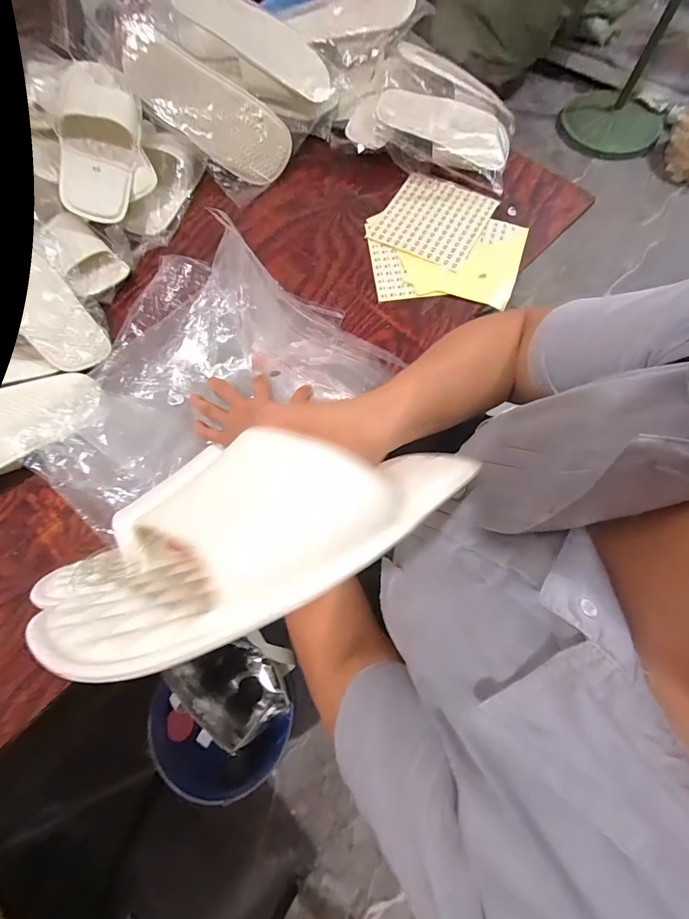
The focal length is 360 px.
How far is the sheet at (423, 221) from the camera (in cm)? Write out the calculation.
Edge pixels: (367, 219), (467, 257)
Real size across the view ≈ 17.4 cm
Size in the image = sqrt((467 - 367)^2 + (257 - 219)^2) = 107 px
Depth = focal length * real size / size in the image = 360 * 17.4 / 107 = 58.5 cm
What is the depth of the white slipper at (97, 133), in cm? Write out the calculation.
Edge pixels: (96, 63), (104, 225)
Real size across the view ≈ 23.7 cm
Size in the image = sqrt((104 - 96)^2 + (225 - 63)^2) = 162 px
Depth = focal length * real size / size in the image = 360 * 23.7 / 162 = 52.7 cm
